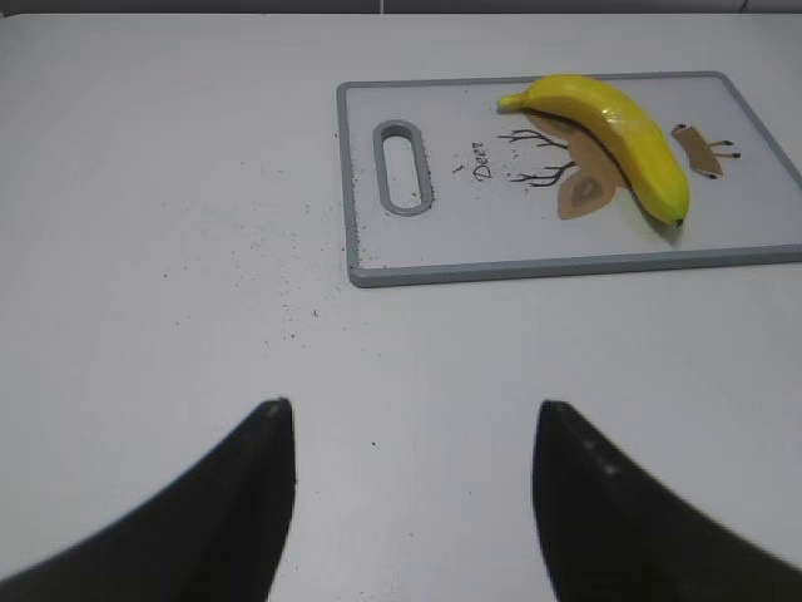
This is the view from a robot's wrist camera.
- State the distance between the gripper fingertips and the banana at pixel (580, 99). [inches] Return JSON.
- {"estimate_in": 17.1}
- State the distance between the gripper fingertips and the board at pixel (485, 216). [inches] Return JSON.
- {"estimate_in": 13.7}
